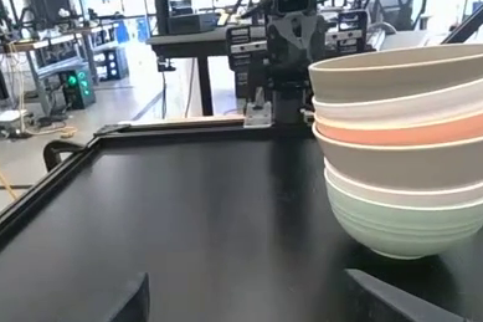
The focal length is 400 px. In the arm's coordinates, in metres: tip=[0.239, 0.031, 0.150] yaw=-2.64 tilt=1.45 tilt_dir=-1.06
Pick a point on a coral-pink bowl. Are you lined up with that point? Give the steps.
Coral-pink bowl: pixel (478, 123)
Spot straight below the gripper: below the picture
Offset right in the picture: about 0.175 m
Offset up in the picture: about 0.189 m
Picture right, in the arm's axes = (cos(yaw), sin(yaw)) = (cos(-2.64), sin(-2.64)) = (-0.877, -0.481)
Picture up, in the arm's axes = (-sin(yaw), cos(yaw)) = (0.481, -0.877)
Move = offset right * picture right + offset up * picture up = 0.175 * (-0.877, -0.481) + 0.189 * (0.481, -0.877) = (-0.063, -0.250) m
New position = tip + move = (0.239, 0.031) + (-0.063, -0.250) = (0.176, -0.219) m
Length of the move = sqrt((-0.063)^2 + (-0.250)^2) = 0.258 m
Lined up (within 0.02 m)? 0.258 >= 0.02, so no
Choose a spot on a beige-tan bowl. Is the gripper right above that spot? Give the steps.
Beige-tan bowl: pixel (446, 165)
Spot straight below the gripper: below the picture
Offset right in the picture: about 0.153 m
Offset up in the picture: about 0.179 m
Picture right, in the arm's axes = (cos(yaw), sin(yaw)) = (cos(-2.64), sin(-2.64)) = (-0.877, -0.481)
Picture up, in the arm's axes = (-sin(yaw), cos(yaw)) = (0.481, -0.877)
Move = offset right * picture right + offset up * picture up = 0.153 * (-0.877, -0.481) + 0.179 * (0.481, -0.877) = (-0.048, -0.231) m
New position = tip + move = (0.239, 0.031) + (-0.048, -0.231) = (0.191, -0.200) m
Length of the move = sqrt((-0.048)^2 + (-0.231)^2) = 0.236 m
Lined up (within 0.02 m)? 0.236 >= 0.02, so no
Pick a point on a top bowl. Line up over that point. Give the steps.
Top bowl: pixel (383, 75)
Spot straight below the gripper: below the picture
Offset right in the picture: about 0.111 m
Offset up in the picture: about 0.200 m
Picture right, in the arm's axes = (cos(yaw), sin(yaw)) = (cos(-2.64), sin(-2.64)) = (-0.877, -0.481)
Picture up, in the arm's axes = (-sin(yaw), cos(yaw)) = (0.481, -0.877)
Move = offset right * picture right + offset up * picture up = 0.111 * (-0.877, -0.481) + 0.200 * (0.481, -0.877) = (-0.001, -0.229) m
New position = tip + move = (0.239, 0.031) + (-0.001, -0.229) = (0.238, -0.198) m
Length of the move = sqrt((-0.001)^2 + (-0.229)^2) = 0.229 m
Lined up to begin with (within 0.02 m)? 0.229 >= 0.02, so no
